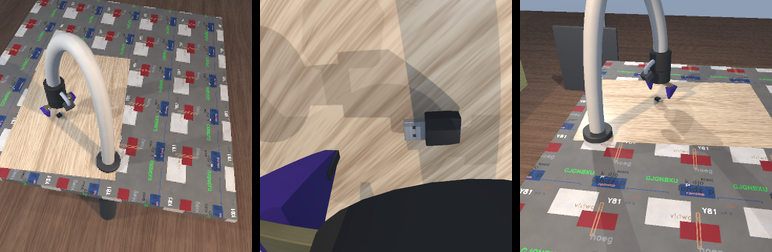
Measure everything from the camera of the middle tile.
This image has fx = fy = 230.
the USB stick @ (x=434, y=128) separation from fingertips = 0.020m
